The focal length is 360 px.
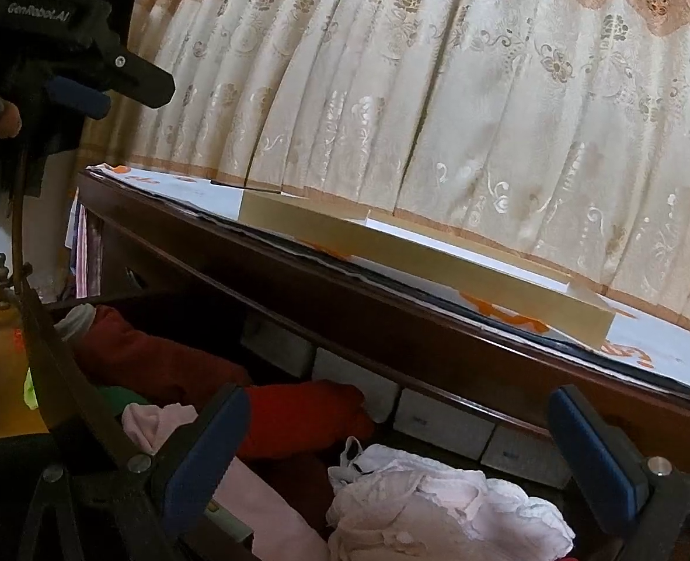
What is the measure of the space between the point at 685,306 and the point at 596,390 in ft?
2.198

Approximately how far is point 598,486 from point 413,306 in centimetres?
16.3

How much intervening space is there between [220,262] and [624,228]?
2.441 feet

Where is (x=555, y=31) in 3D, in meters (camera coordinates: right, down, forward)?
(0.448, -0.572, 0.563)

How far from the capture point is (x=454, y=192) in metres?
0.751

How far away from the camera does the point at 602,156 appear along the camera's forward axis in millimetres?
570

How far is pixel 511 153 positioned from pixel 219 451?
0.768m

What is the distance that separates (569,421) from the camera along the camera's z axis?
0.083m

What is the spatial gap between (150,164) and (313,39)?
0.773 meters

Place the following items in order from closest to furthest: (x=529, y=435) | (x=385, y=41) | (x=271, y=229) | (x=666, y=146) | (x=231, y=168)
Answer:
1. (x=529, y=435)
2. (x=271, y=229)
3. (x=666, y=146)
4. (x=385, y=41)
5. (x=231, y=168)

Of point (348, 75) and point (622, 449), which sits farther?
point (348, 75)

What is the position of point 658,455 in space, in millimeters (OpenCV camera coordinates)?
(197, 116, 145)

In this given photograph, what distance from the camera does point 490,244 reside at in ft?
2.404

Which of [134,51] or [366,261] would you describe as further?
[134,51]

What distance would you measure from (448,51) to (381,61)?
16.8cm

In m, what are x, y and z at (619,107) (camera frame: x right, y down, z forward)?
(0.555, -0.371, 0.522)

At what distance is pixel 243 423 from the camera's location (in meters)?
0.104

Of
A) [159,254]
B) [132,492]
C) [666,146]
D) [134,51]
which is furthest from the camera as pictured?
[134,51]

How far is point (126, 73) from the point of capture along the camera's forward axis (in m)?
0.120

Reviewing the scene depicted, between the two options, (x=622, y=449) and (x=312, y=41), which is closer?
(x=622, y=449)

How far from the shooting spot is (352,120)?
828mm

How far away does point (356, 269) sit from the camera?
0.803 ft

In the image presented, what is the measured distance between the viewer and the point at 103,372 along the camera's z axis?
203mm
